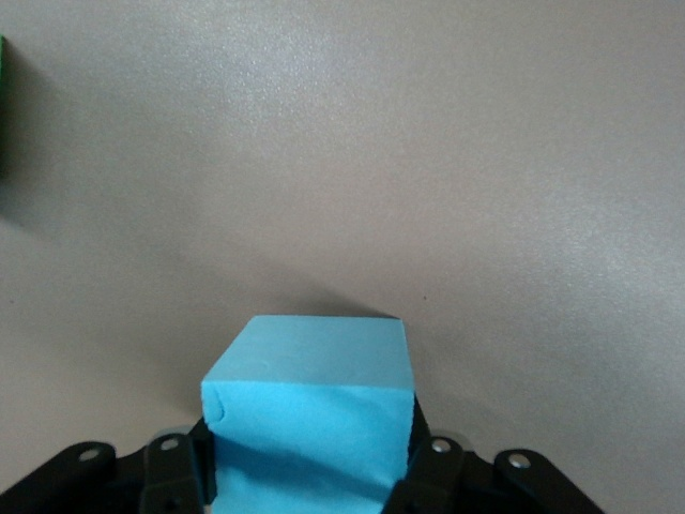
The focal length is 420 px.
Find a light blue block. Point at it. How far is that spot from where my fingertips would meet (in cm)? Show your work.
Where the fingertips would meet: at (319, 418), depth ≈ 16.4 cm
Light blue block: at (307, 396), depth ≈ 11.6 cm
Forward = object depth − fingertip depth = 11.6 − 16.4 = -4.8 cm
Right of the fingertips ≈ 0.0 cm
Down from the fingertips ≈ -2.5 cm
Straight-line distance = √(forward² + right² + down²) = √((-4.8)² + 0.0² + (-2.5)²) = 5.4 cm
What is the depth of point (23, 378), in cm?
19.3
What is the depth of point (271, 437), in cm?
11.9
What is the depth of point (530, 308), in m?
0.17
